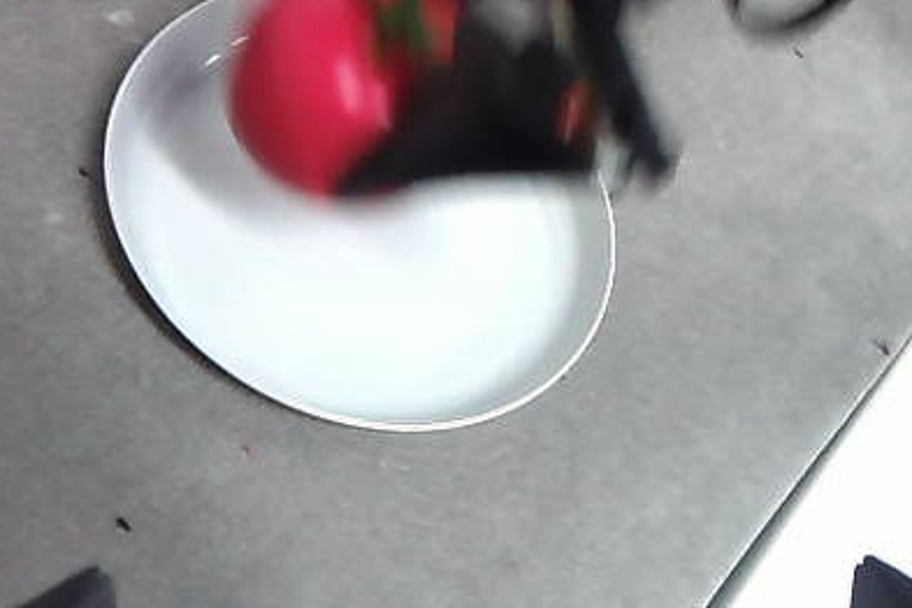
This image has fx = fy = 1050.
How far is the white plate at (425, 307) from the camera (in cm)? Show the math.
Physical size ≈ 17.8 cm
Edges: (117, 101), (564, 370)
Size in the image = √((564 − 117)² + (370 − 101)²) = 522 px
Distance = focal length × physical size / size in the image = 1050 × 17.8 / 522 = 35.8 cm
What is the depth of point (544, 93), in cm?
29.3
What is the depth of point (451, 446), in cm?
36.4
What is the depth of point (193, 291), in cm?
34.6
